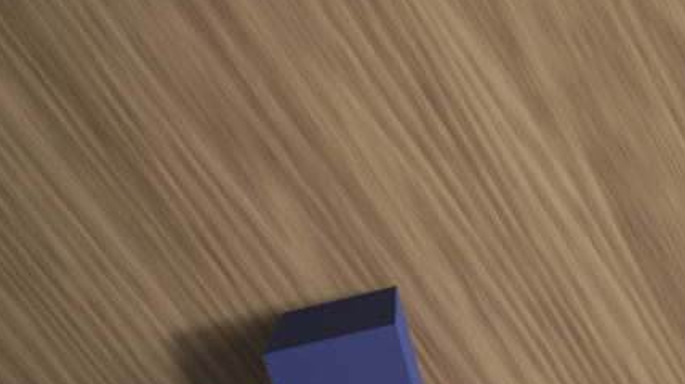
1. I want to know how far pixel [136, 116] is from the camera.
The camera is 7.2 in from pixel [136, 116].
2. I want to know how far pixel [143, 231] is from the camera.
The camera is 7.5 in from pixel [143, 231].
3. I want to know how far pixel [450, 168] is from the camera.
The camera is 7.0 in from pixel [450, 168].
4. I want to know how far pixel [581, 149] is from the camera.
The camera is 6.9 in from pixel [581, 149].
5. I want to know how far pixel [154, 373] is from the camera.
The camera is 7.8 in from pixel [154, 373].
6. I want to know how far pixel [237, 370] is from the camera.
The camera is 7.7 in from pixel [237, 370].
